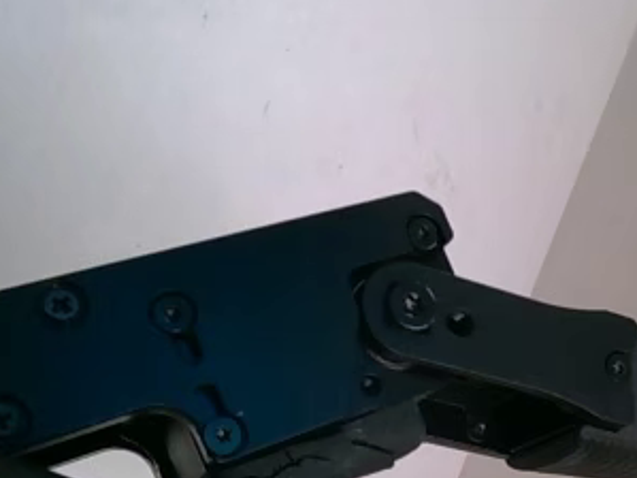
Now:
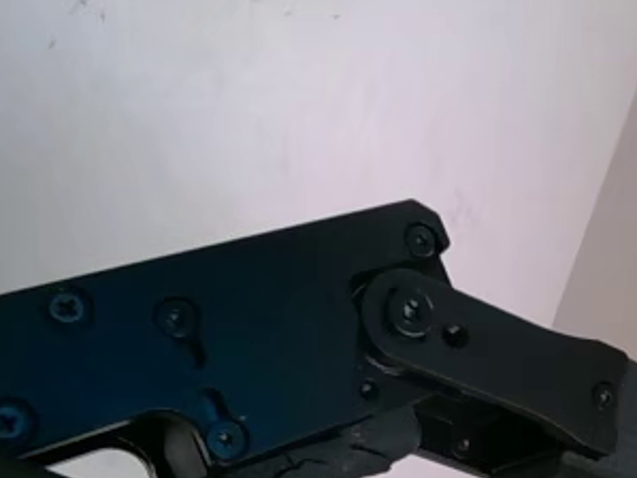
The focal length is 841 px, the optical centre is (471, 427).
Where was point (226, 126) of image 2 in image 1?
[211, 63]
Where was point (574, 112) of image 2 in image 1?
[556, 90]
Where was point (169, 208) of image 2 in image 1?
[152, 136]
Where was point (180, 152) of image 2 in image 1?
[164, 82]
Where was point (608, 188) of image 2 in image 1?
[589, 172]
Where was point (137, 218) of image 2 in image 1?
[120, 142]
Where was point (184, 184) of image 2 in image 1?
[167, 114]
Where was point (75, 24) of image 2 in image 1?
out of view
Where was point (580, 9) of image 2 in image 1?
out of view
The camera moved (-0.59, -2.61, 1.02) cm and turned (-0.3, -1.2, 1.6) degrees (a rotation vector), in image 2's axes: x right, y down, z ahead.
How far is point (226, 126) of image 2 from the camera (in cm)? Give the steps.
Match in image 1: (211, 63)
Lens distortion: small
Without the rotation = (211, 63) rotated by (0.3, 1.2, -1.6) degrees = (220, 67)
Shift in y = 67 - 126 = -59 px
Pixels from centre = 67 - 427 = -360 px
Depth = (focal length · move down - pixels from centre · move ahead) / shift = (841 · (-2.61) - (-360) · 1.02) / (-59) = (-2195.01 - (-367.2)) / (-59) = -1827.81 / (-59) = 31.0 cm
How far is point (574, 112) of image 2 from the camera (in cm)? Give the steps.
Match in image 1: (556, 90)
Lens distortion: small
Without the rotation = (556, 90) rotated by (0.3, 1.2, -1.6) degrees = (564, 82)
Shift in y = 82 - 112 = -30 px
Pixels from centre = 82 - 427 = -345 px
Depth = (focal length · move down - pixels from centre · move ahead) / shift = (841 · (-2.61) - (-345) · 1.02) / (-30) = (-2195.01 - (-351.9)) / (-30) = -1843.11 / (-30) = 61.4 cm
